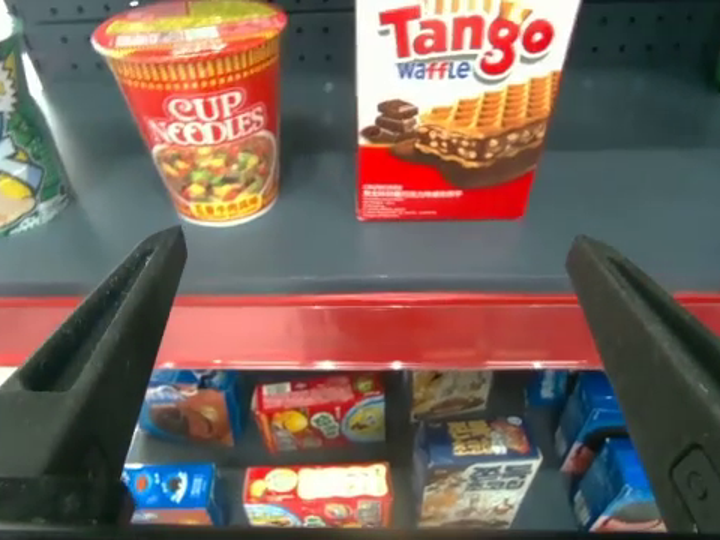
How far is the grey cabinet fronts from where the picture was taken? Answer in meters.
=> I can't tell, because I don't see any grey cabinet fronts.
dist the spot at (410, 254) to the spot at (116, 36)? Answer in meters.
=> 0.183 meters
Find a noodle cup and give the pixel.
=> (201, 111)
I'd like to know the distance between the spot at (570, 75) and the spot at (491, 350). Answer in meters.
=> 0.330 meters
